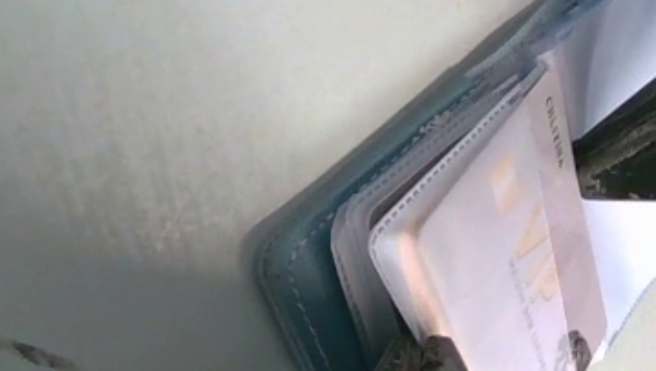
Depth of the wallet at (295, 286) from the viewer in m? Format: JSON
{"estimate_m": 0.124}

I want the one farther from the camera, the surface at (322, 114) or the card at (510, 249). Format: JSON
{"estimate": "card at (510, 249)"}

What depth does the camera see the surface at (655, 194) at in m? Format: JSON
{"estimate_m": 0.174}

